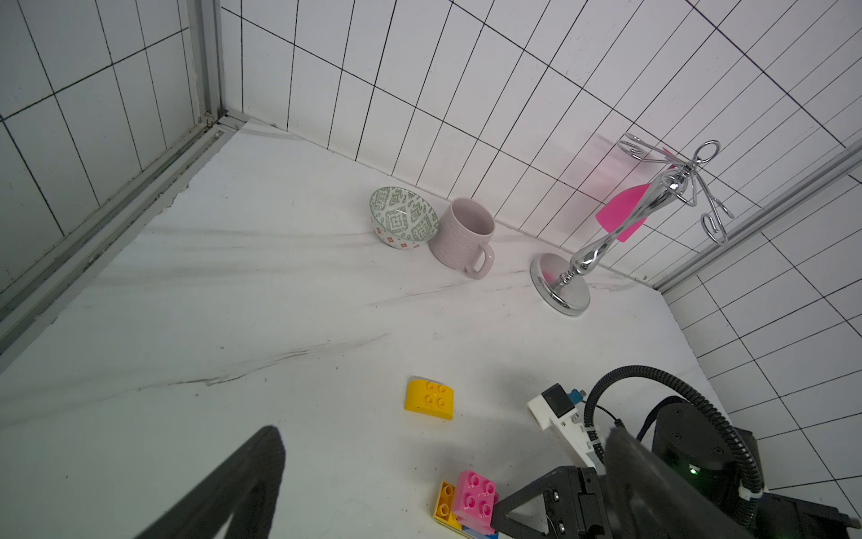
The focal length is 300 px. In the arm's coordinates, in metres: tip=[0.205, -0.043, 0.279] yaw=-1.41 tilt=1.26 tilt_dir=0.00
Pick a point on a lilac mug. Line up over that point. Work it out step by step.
Lilac mug: pixel (462, 238)
Spot straight below the gripper: (309, 526)
Error right in the image ≈ 0.127 m
Error up in the image ≈ 0.346 m
Image right, in the arm's axes = (cos(yaw), sin(yaw)) = (cos(-1.41), sin(-1.41)) = (0.160, -0.987)
Image up, in the arm's axes = (-sin(yaw), cos(yaw)) = (0.987, 0.160)
Move = error right × image right + error up × image up = 0.127 × (0.160, -0.987) + 0.346 × (0.987, 0.160) = (0.362, -0.070) m
New position = tip + move = (0.205, -0.043) + (0.362, -0.070) = (0.567, -0.113) m
Distance to move = √(0.362² + (-0.070)²) = 0.369 m
Already lined up (within 0.02 m)? 0.369 ≥ 0.02, so no
